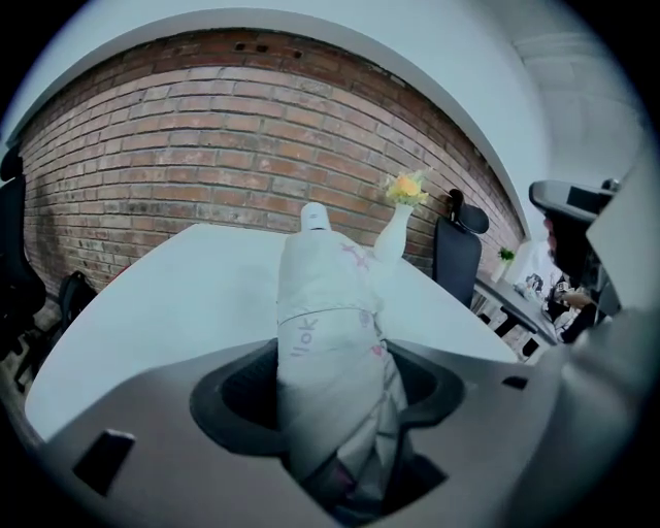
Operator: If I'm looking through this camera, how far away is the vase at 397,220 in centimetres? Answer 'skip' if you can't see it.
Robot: About 47.9 centimeters.
